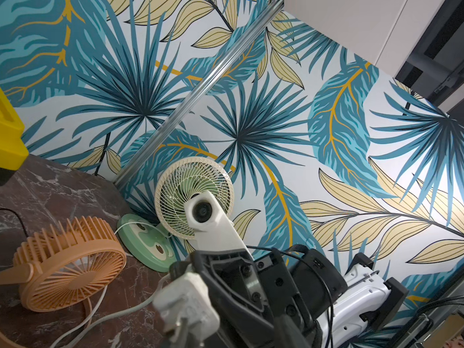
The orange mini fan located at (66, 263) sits 28 cm from the gripper's fingertips.
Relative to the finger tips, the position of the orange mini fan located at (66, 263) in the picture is higher.
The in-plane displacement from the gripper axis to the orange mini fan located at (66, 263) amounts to 21 cm to the left and 11 cm down.
